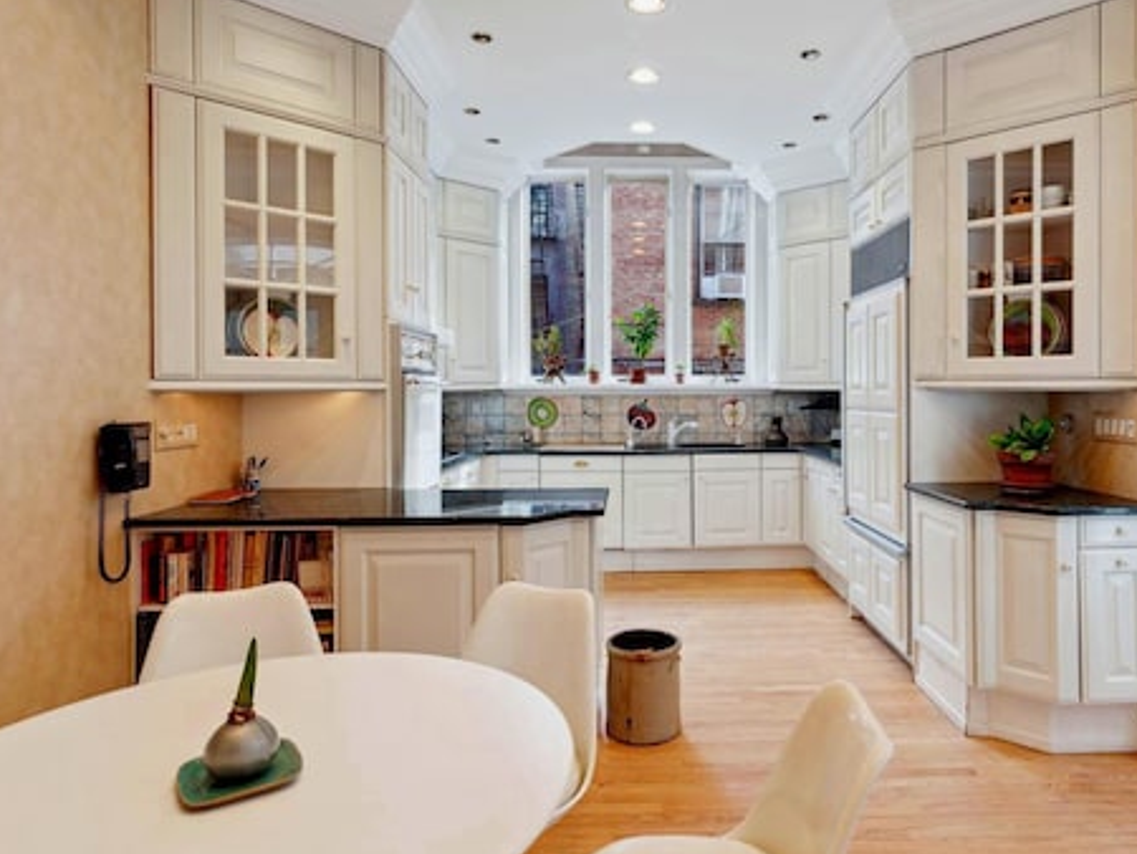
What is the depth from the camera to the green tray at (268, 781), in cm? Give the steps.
Opposite edges: (174, 789), (303, 762)
Physical size across the view ≈ 20.9 cm
Size in the image = √((303 - 174)² + (789 - 762)²) = 132 px
Focal length ≈ 740 px
Depth = focal length × physical size / size in the image = 740 × 20.9 / 132 = 117.2 cm
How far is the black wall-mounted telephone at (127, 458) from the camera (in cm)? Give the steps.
Opposite edges: (122, 421), (122, 494)
Physical size across the view ≈ 23.9 cm
Size in the image = 494 - 421 = 73 px
Depth = focal length × physical size / size in the image = 740 × 23.9 / 73 = 242.3 cm
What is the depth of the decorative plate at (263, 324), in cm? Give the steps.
Opposite edges: (225, 331), (300, 331)
Physical size across the view ≈ 29.7 cm
Size in the image = 300 - 225 = 75 px
Depth = focal length × physical size / size in the image = 740 × 29.7 / 75 = 293.0 cm
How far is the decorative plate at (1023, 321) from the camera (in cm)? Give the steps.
Opposite edges: (1002, 327), (1069, 327)
Physical size across the view ≈ 27.7 cm
Size in the image = 1069 - 1002 = 67 px
Depth = focal length × physical size / size in the image = 740 × 27.7 / 67 = 305.9 cm
